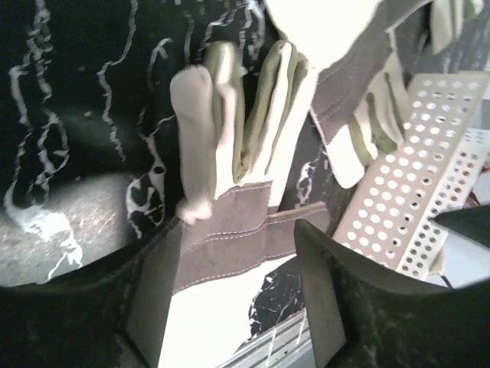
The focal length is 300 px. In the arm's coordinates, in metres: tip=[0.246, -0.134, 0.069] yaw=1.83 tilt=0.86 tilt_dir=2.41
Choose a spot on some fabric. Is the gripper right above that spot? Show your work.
Fabric: at (449, 14)
Spot straight below the gripper: (193, 199)
Gap right in the image ~ 0.387 m
Gap up in the image ~ 0.116 m
Image right, in the arm's axes = (cos(yaw), sin(yaw)) = (cos(1.83), sin(1.83)) = (-0.256, 0.967)
Image up, in the arm's axes = (-sin(yaw), cos(yaw)) = (-0.967, -0.256)
Move = gap right * image right + gap up * image up = 0.387 * (-0.256, 0.967) + 0.116 * (-0.967, -0.256) = (-0.211, 0.345) m
Target = tip + move = (0.246, -0.134) + (-0.211, 0.345) = (0.035, 0.211) m
Length of the move = sqrt((-0.211)**2 + 0.345**2) = 0.404 m
Lined up (within 0.02 m)? 0.404 >= 0.02, so no
